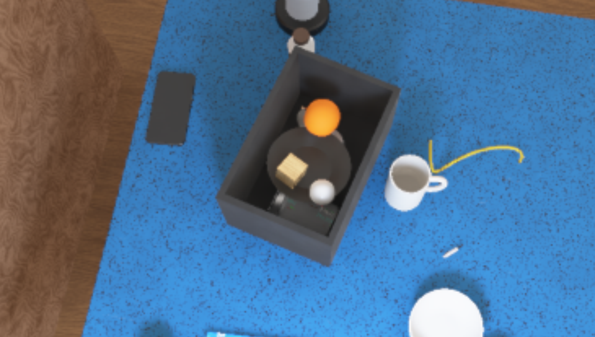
The real-world distance between the surface at [292, 243] and the mug at [409, 179] is approximately twenty-six centimetres.
distance from the plate at [315, 157] to the surface at [268, 39] is roughly thirty centimetres
Along the camera's viewing axis, the mug at [409, 179] is one hundred thirty-one centimetres out.
From where the picture was taken, the plate at [315, 157] is about one hundred twenty-six centimetres away.
